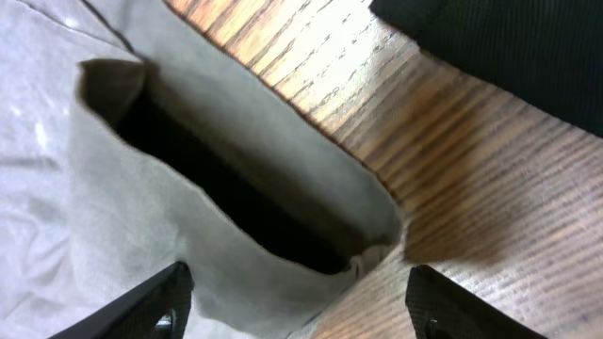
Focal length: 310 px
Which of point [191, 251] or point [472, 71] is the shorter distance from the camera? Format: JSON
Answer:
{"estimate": "point [472, 71]"}
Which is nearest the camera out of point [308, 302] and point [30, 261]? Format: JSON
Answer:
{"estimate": "point [308, 302]"}
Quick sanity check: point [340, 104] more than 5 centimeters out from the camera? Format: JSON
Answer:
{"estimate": true}
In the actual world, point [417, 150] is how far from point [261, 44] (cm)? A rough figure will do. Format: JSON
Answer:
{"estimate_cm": 6}
